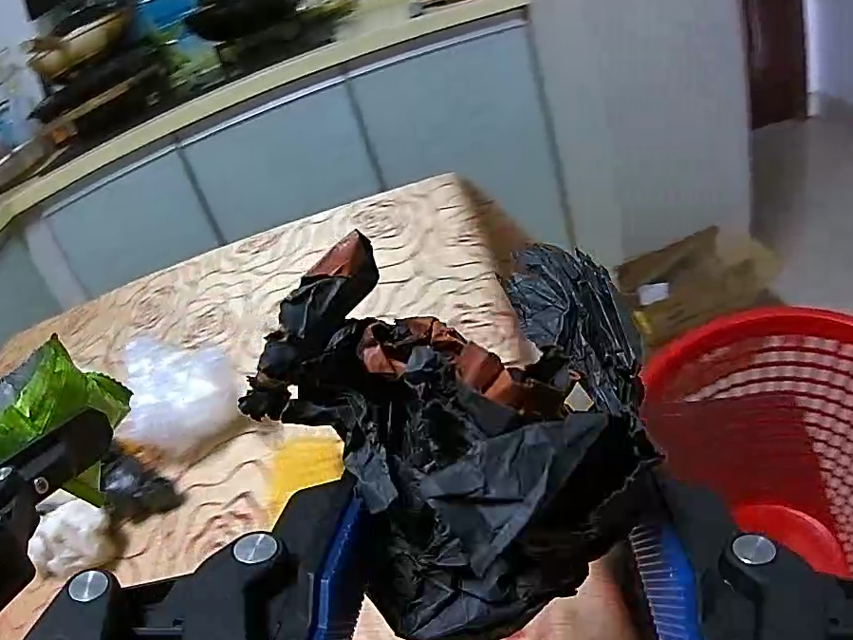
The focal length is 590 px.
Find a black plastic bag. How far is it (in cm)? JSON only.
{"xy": [497, 488], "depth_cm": 8.8}
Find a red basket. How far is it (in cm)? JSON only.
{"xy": [840, 445], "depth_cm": 35.2}
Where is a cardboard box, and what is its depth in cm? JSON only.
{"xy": [708, 274], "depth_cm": 108.0}
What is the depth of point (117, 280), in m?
1.067
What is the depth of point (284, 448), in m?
0.309
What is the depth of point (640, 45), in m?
0.906
